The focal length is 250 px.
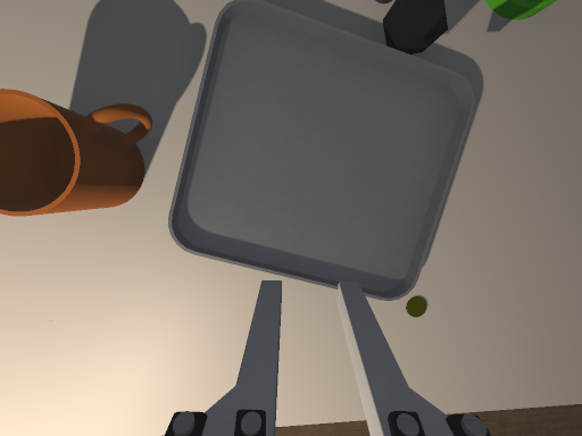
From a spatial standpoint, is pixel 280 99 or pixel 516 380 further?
pixel 516 380

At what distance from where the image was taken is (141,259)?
255 mm

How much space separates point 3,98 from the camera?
0.160 metres

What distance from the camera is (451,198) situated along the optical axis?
0.912 ft

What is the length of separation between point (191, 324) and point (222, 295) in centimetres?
4.5

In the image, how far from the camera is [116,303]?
0.258 m

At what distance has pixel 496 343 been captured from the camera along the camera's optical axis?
0.303 m

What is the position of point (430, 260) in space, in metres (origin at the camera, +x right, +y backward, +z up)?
(0.157, -0.284, -0.048)

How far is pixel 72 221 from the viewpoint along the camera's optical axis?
24.6 centimetres

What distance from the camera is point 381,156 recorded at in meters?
0.263

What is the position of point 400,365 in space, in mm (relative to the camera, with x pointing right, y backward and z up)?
(128, -294, -172)

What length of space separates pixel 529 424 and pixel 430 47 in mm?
1912

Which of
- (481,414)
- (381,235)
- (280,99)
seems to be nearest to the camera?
(280,99)

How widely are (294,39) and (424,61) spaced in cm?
12.6

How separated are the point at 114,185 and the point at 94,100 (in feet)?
0.323

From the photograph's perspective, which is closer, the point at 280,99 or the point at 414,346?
the point at 280,99

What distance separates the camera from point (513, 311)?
11.81 inches
